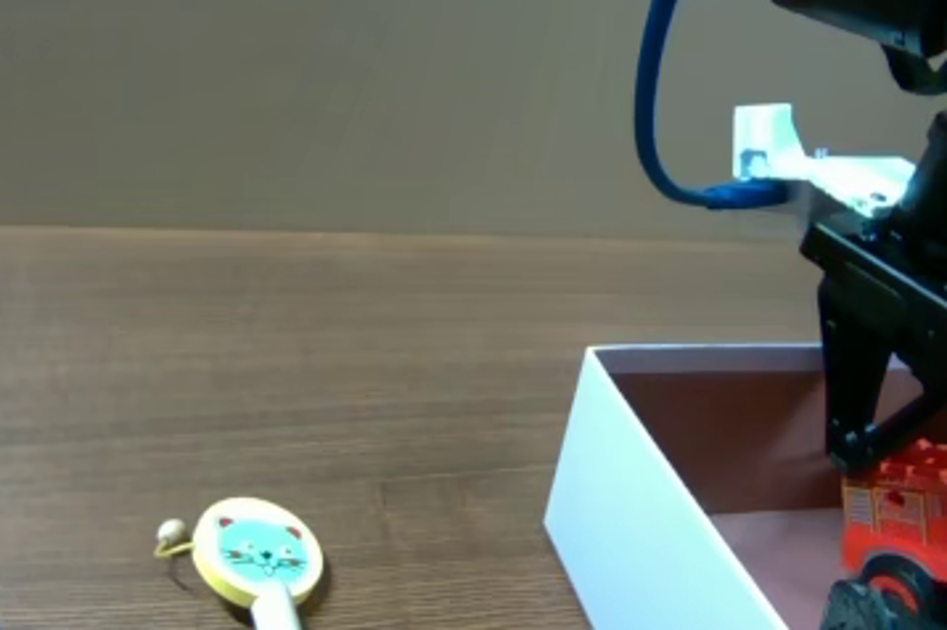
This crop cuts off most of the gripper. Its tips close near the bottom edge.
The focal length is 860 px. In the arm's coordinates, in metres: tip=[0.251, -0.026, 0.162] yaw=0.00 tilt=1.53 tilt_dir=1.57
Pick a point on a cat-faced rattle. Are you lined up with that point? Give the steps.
Cat-faced rattle: at (257, 557)
Where the gripper would land if lowered straight down: below the image
Gap right in the image ≈ -0.039 m
Gap up in the image ≈ 0.166 m
Image right, in the arm's axes = (cos(yaw), sin(yaw)) = (cos(0.00), sin(0.00)) = (1.000, 0.000)
Image up, in the arm's axes = (-sin(yaw), cos(yaw)) = (0.000, 1.000)
Move = gap right × image right + gap up × image up = -0.039 × (1.000, 0.000) + 0.166 × (0.000, 1.000) = (-0.039, 0.166) m
Target = tip + move = (0.251, -0.026) + (-0.039, 0.166) = (0.212, 0.140) m
Distance to move = √((-0.039)² + 0.166²) = 0.171 m
Lined up (within 0.02 m)? 0.171 ≥ 0.02, so no
